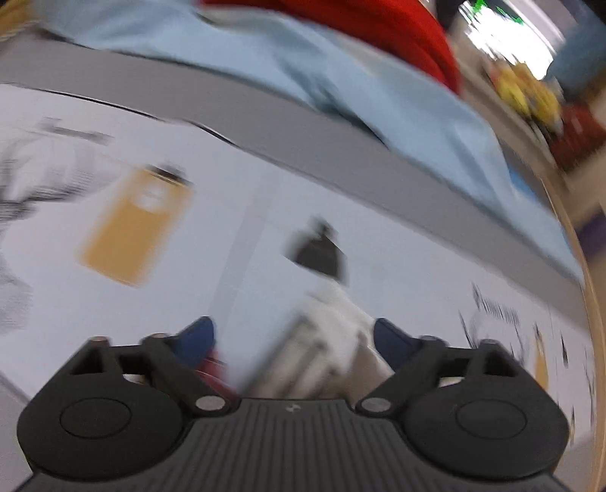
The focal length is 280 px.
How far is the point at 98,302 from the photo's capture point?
0.555 ft

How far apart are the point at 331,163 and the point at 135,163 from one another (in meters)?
0.23

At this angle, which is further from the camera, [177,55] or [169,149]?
[177,55]

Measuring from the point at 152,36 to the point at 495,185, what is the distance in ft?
2.36

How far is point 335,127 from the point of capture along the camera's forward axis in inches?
15.37

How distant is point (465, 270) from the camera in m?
0.34

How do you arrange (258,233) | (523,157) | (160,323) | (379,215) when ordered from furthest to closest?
1. (523,157)
2. (379,215)
3. (258,233)
4. (160,323)

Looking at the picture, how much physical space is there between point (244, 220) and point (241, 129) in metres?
0.14

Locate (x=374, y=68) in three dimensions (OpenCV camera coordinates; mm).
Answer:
(135, -320, 396)

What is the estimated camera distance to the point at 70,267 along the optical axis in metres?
0.17

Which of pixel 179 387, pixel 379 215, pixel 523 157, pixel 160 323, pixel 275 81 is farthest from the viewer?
pixel 523 157

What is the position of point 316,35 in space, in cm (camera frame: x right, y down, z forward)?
(3.6, -37.3, 37.5)

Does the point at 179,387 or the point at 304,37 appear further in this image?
the point at 304,37

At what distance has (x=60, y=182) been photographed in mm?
194

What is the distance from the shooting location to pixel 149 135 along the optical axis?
0.850 feet

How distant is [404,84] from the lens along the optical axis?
1.327 ft

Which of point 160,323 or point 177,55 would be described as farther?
point 177,55

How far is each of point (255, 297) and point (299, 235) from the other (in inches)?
3.04

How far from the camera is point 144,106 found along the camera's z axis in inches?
11.01

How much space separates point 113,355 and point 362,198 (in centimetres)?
30.4

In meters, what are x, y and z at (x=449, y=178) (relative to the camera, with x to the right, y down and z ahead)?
(0.278, -0.137, 0.444)

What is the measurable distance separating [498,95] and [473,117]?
27.22 inches

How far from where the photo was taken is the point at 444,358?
8.0 centimetres
